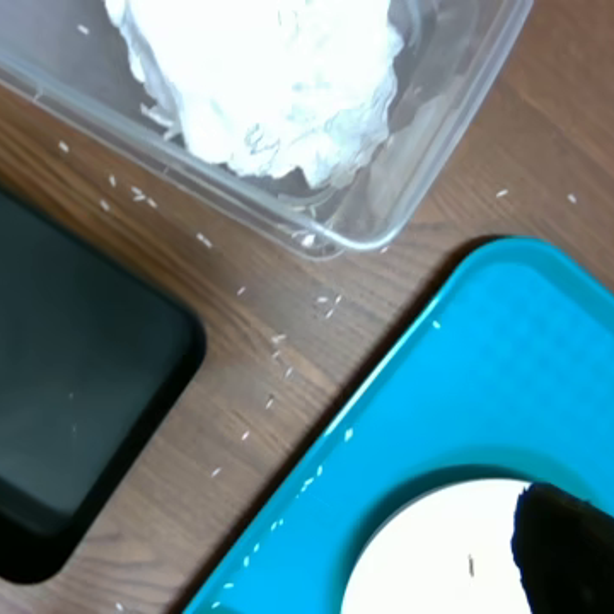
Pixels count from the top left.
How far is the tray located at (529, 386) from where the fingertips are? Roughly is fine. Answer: approx. 32 centimetres
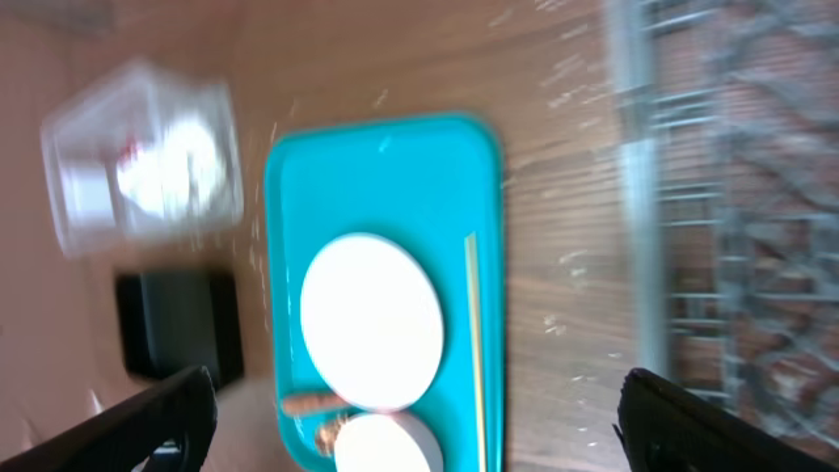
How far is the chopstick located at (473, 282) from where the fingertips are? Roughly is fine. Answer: approx. 31 centimetres
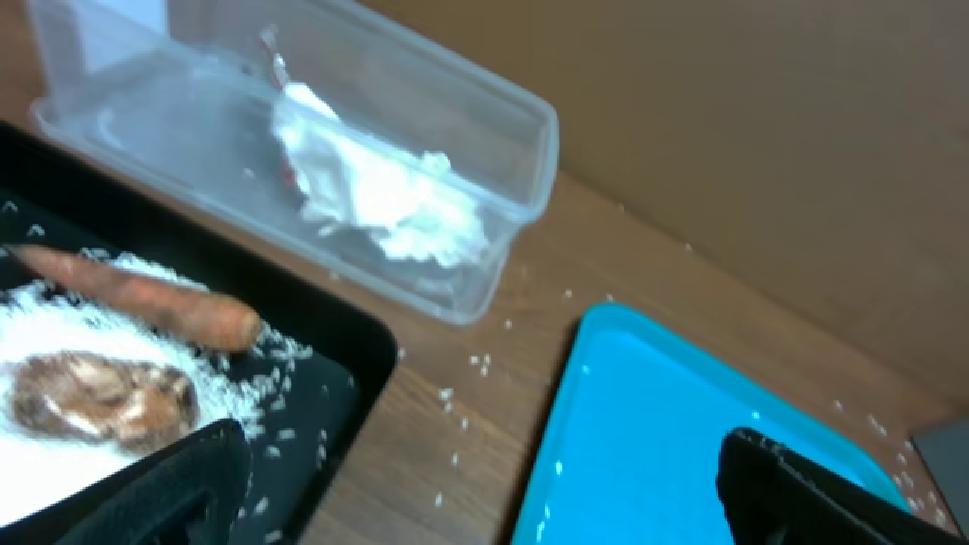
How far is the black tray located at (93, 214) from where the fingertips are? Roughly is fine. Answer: approx. 29 centimetres
